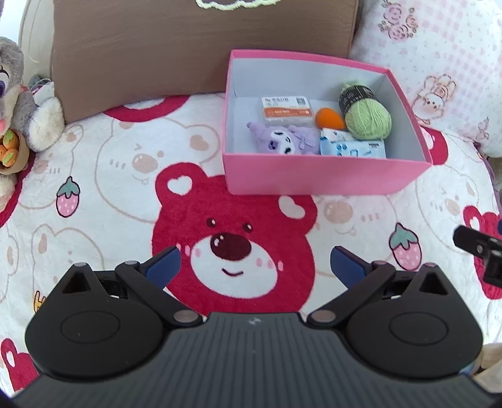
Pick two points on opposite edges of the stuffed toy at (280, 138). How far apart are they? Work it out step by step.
Physical size ≈ 10.0 cm
Edges: (256, 137), (319, 141)
Apparent size = √((319 − 256)² + (141 − 137)²) = 63 px
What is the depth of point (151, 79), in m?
0.37
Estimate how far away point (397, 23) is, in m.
0.27
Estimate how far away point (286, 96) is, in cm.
41.7
